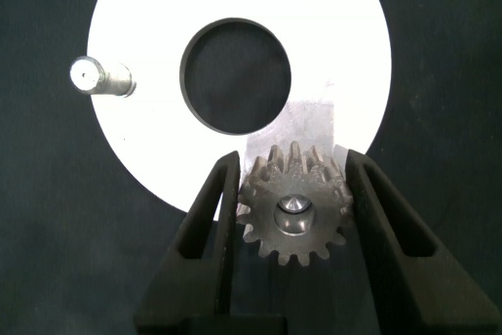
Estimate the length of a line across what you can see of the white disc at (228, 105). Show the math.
Real size: about 13.3 cm
Endpoints: (94, 105), (385, 105)
Size in pixels = 385 - 94 = 291 px
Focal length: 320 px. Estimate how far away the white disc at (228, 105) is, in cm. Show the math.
Depth = focal length * real size / size in pixels = 320 * 13.3 / 291 = 14.6 cm
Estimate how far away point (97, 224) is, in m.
0.17
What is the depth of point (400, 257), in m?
0.08
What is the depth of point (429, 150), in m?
0.15
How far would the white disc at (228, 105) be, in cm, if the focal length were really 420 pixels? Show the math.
Depth = focal length * real size / size in pixels = 420 * 13.3 / 291 = 19.2 cm
